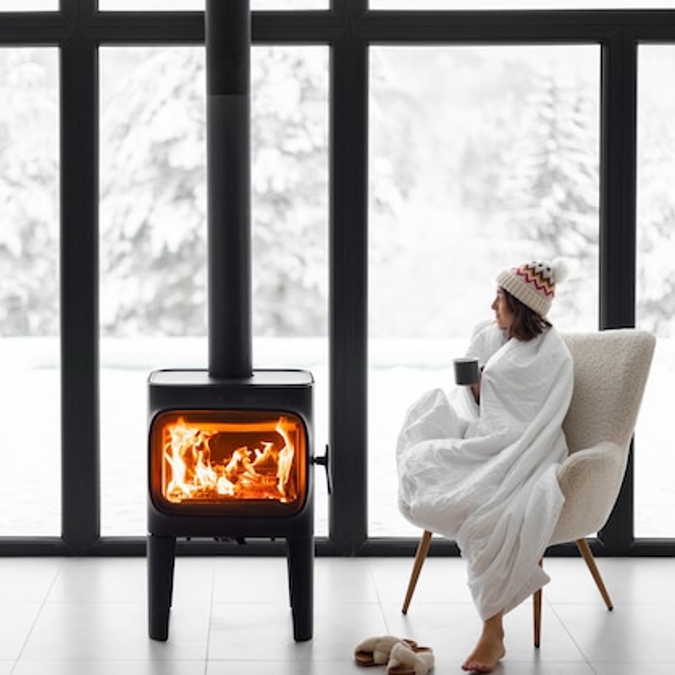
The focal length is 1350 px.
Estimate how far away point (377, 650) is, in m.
3.584
